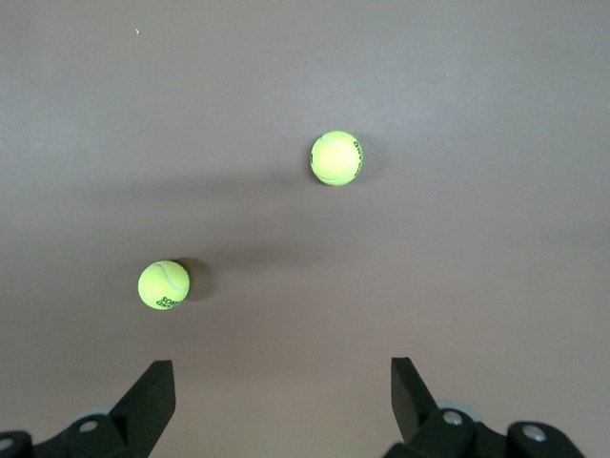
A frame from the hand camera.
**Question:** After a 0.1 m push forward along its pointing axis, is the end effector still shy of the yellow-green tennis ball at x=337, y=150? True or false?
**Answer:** true

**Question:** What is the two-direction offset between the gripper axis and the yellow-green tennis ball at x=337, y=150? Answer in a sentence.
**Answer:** In the end effector's frame, pointing the fingers straight at the yellow-green tennis ball at x=337, y=150 calls for a shift of 51 mm right and 123 mm up.

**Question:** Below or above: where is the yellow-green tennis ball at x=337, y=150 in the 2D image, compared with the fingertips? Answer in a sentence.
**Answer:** In the 2D image, the yellow-green tennis ball at x=337, y=150 is above the fingertips.

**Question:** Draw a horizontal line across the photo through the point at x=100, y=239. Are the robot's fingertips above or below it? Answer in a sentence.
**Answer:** In the photo, the robot's fingertips are below the point at x=100, y=239.

